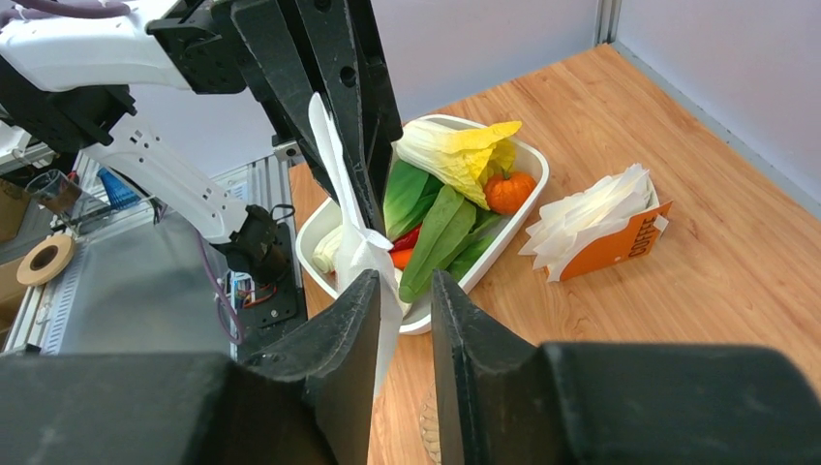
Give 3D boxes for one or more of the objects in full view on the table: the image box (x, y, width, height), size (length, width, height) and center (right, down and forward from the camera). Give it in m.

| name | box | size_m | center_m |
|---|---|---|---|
| orange tissue box | [520, 164, 152, 118] | [0.161, 0.055, 0.139] | [0.229, 0.004, 0.536] |

